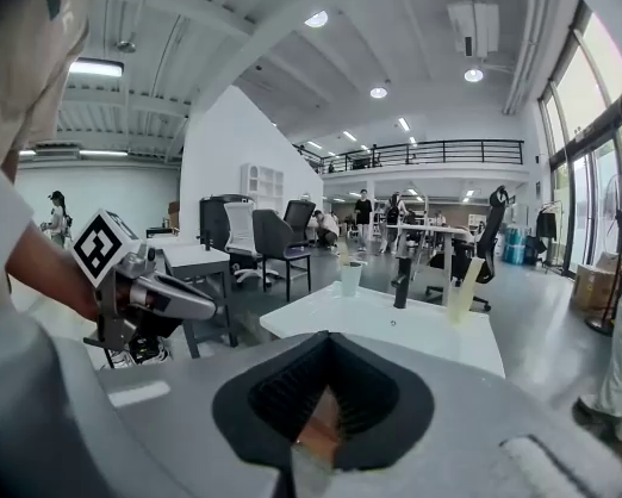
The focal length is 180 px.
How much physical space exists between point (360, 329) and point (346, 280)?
0.230m

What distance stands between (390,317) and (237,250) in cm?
165.3

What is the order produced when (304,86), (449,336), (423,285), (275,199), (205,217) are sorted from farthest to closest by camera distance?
(304,86) → (275,199) → (205,217) → (423,285) → (449,336)

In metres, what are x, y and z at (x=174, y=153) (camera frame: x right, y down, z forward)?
(-3.251, -2.220, 3.452)

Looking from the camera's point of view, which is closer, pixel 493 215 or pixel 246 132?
pixel 493 215

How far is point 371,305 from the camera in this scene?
0.576m

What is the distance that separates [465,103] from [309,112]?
568.5cm

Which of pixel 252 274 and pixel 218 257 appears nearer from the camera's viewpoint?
pixel 218 257

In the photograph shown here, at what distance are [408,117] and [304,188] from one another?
4.617 meters

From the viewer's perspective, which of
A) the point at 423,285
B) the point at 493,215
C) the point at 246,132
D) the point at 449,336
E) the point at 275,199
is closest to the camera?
the point at 449,336

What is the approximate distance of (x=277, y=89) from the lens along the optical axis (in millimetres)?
5133

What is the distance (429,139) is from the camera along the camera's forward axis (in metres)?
4.577

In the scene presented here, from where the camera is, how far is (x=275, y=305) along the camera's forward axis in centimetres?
153.5

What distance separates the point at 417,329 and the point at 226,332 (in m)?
1.348

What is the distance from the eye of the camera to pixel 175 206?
2.779 metres

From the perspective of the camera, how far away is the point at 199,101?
1.814 m

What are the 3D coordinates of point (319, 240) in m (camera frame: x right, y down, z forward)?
(0.205, -0.209, 4.183)

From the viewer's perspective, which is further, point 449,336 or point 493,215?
point 493,215

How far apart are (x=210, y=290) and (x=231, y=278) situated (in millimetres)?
610

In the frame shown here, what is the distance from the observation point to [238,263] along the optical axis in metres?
2.228

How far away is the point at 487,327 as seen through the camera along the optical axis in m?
0.356

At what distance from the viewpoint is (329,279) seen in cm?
223.0

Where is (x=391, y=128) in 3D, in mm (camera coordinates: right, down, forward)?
(2893, -4498, 5515)
